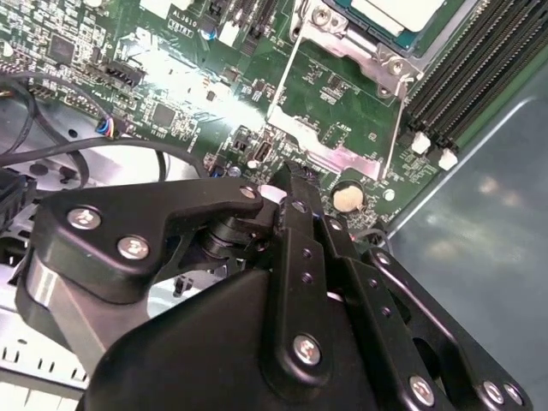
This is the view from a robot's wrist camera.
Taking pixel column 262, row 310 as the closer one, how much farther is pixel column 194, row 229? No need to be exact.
The camera's distance to pixel column 194, row 229 is greater than its distance to pixel column 262, row 310 by 1 inch.

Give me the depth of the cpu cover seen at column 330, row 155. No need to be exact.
The z-distance from the camera to the cpu cover seen at column 330, row 155 is 8 inches.

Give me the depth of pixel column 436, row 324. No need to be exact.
The estimated depth of pixel column 436, row 324 from the camera is 4 inches.

